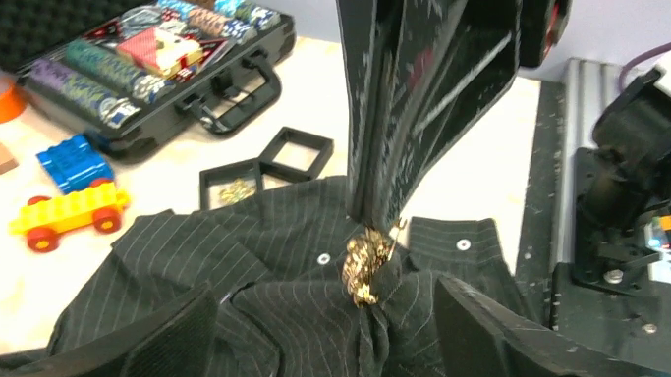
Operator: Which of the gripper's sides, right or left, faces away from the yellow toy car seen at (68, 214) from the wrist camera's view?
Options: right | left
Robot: right
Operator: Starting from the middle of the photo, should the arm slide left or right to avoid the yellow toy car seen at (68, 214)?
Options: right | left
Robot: right
